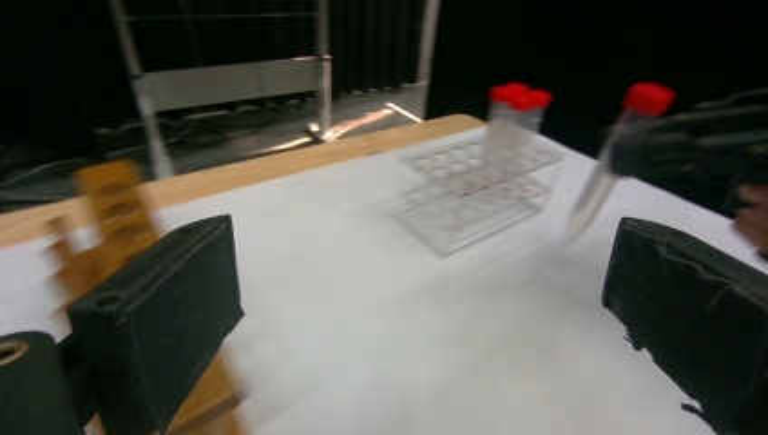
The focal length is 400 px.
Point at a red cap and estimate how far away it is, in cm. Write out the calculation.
Location: (649, 96)
Edge pixels: (644, 114), (653, 84)
Size in the image = √((653 - 644)² + (114 - 84)²) = 31 px
Physical size ≈ 1.8 cm
Depth = focal length · physical size / size in the image = 400 · 1.8 / 31 = 23.2 cm
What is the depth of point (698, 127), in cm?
24.9
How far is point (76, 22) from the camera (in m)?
1.615
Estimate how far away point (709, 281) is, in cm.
6.6
